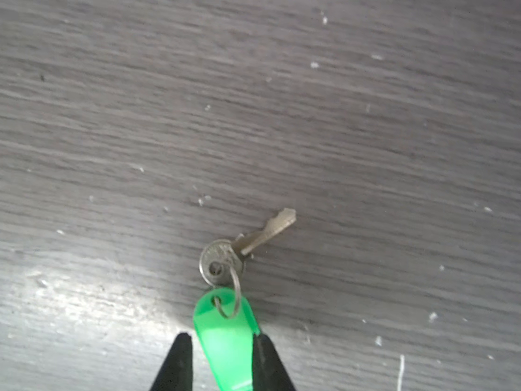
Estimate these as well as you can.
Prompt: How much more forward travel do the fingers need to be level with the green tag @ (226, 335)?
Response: 10 millimeters

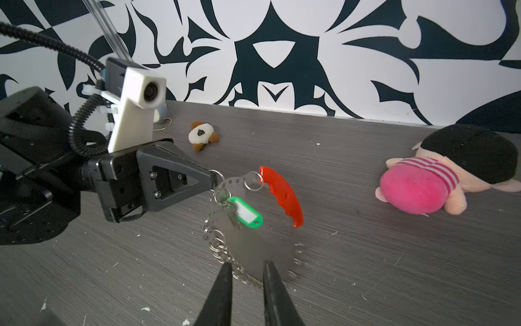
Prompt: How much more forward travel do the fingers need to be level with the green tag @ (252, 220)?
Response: 91 millimeters

